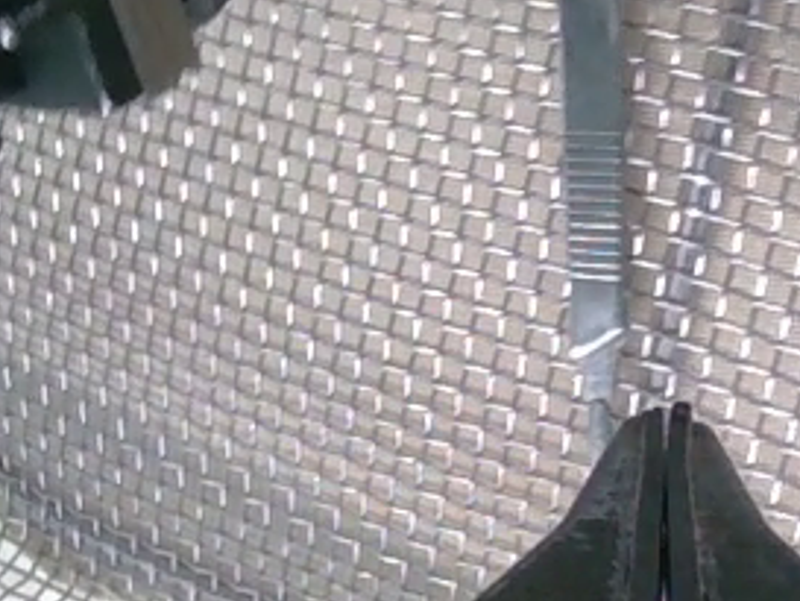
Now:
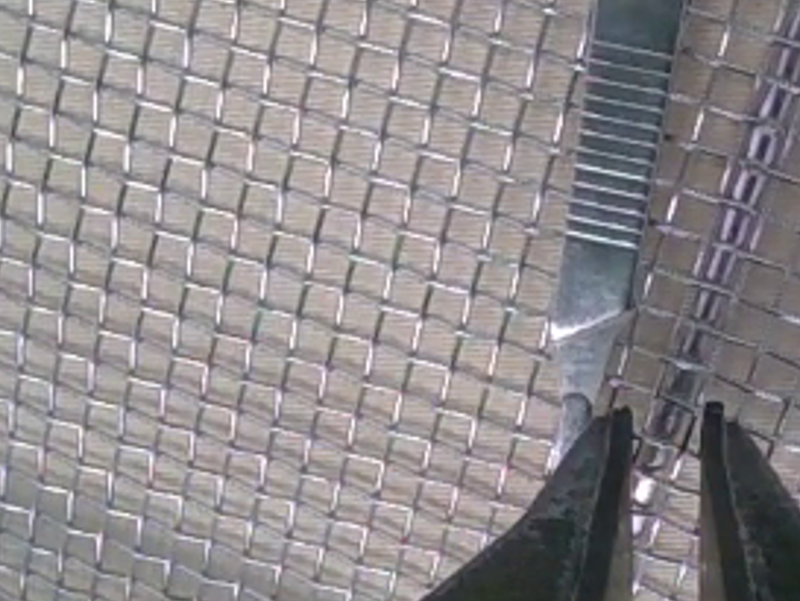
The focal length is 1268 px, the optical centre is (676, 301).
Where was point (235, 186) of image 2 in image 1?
[345, 240]
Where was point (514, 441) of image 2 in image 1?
[540, 428]
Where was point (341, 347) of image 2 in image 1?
[419, 357]
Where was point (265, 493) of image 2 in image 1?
[374, 471]
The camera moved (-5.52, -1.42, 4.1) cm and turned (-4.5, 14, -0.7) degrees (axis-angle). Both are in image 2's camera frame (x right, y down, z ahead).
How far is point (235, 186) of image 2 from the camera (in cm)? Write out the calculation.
Same point in image 1: (345, 240)
Lens distortion: small
With the camera's turn undone = (345, 240) rotated by (4.5, -14, 0.7) degrees = (-19, 121)
Shift in x = -19 - 235 = -254 px
Pixels from centre = -19 - 676 = -695 px
Depth = (focal length * move right - pixels from centre * move ahead) / shift = (1268 * (-5.52) - (-695) * 4.1) / (-254) = (-6999.36 - (-2849.5)) / (-254) = -4149.86 / (-254) = 16.3 cm
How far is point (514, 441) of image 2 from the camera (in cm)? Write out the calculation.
Same point in image 1: (540, 428)
Lens distortion: small
With the camera's turn undone = (540, 428) rotated by (4.5, -14, 0.7) degrees = (212, 328)
Shift in x = 212 - 514 = -302 px
Pixels from centre = 212 - 676 = -464 px
Depth = (focal length * move right - pixels from centre * move ahead) / shift = (1268 * (-5.52) - (-464) * 4.1) / (-302) = (-6999.36 - (-1902.4)) / (-302) = -5096.96 / (-302) = 16.9 cm
